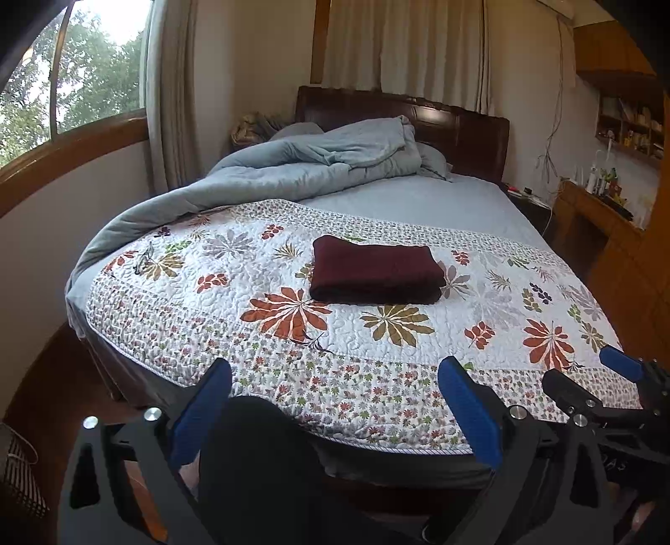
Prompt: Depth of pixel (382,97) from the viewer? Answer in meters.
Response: 1.536

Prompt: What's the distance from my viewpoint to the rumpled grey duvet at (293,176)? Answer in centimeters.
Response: 97.2

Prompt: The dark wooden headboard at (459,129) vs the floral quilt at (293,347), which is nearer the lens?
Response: floral quilt

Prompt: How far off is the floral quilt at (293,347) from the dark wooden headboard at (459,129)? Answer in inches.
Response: 77.2

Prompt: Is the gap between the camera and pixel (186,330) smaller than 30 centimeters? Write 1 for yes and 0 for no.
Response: 0

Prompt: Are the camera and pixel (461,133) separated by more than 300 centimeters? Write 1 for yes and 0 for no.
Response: 0

